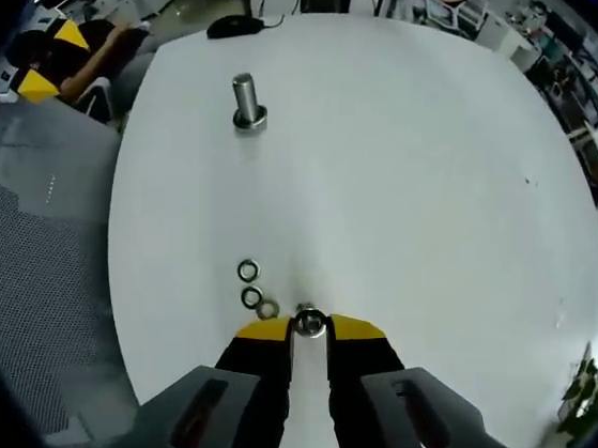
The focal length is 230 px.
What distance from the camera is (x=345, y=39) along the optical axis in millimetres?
294

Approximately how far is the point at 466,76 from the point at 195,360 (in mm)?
622

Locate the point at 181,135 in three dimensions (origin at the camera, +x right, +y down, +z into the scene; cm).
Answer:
(-13.9, -10.3, 22.4)

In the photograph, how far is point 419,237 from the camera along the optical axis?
7.57 inches

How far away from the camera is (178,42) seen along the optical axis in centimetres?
30.7

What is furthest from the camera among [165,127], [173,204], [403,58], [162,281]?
[403,58]

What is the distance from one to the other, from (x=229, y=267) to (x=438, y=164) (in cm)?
24.5

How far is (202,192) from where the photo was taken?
0.665ft

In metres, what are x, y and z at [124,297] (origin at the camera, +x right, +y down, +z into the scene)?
(-0.178, 0.077, 0.170)

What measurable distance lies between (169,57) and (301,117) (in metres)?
0.323

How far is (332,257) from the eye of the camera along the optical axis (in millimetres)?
187

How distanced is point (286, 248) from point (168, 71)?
0.361 metres

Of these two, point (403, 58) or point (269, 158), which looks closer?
point (269, 158)

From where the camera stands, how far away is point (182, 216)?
196 millimetres

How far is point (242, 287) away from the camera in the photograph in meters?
0.179

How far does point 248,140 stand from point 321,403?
0.263 m

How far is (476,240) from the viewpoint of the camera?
0.192 m

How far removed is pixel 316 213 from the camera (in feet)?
0.650

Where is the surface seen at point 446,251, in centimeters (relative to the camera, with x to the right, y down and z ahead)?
(14.6, 2.9, 18.8)

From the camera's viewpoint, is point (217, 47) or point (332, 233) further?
point (217, 47)

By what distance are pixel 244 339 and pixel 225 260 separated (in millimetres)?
112

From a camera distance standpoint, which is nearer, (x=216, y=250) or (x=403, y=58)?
(x=216, y=250)

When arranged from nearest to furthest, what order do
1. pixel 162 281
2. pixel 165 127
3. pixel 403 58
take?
pixel 162 281
pixel 165 127
pixel 403 58
